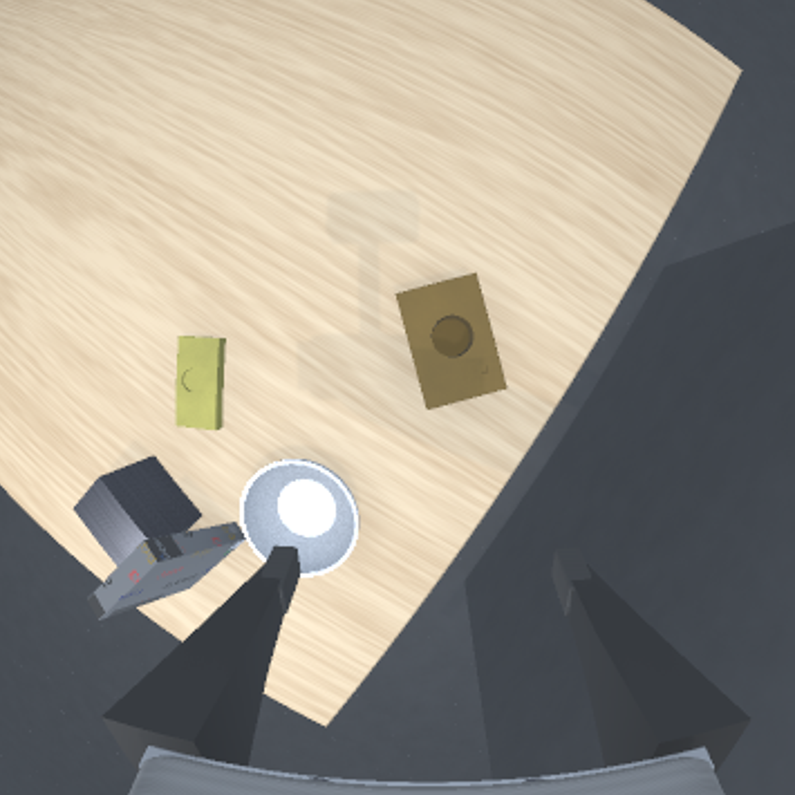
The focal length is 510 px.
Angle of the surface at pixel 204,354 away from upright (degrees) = 89
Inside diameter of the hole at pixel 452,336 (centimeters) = 3.1
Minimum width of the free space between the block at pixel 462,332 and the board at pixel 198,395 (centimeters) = 16.0
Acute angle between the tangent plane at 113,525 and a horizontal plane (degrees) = 0
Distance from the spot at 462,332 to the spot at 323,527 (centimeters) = 21.1
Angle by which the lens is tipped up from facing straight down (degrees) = 7
